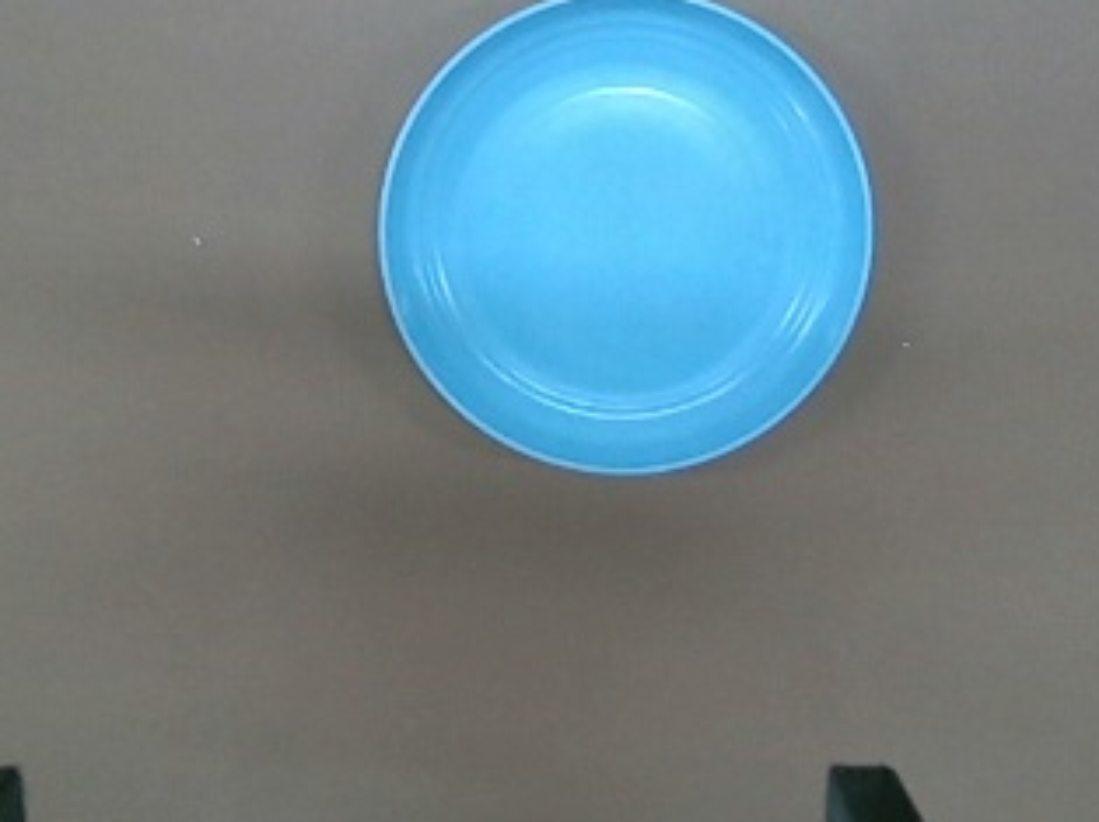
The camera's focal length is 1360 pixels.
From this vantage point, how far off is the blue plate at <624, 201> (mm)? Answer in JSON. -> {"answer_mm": 558}
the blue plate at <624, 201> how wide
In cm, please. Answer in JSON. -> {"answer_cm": 19.7}
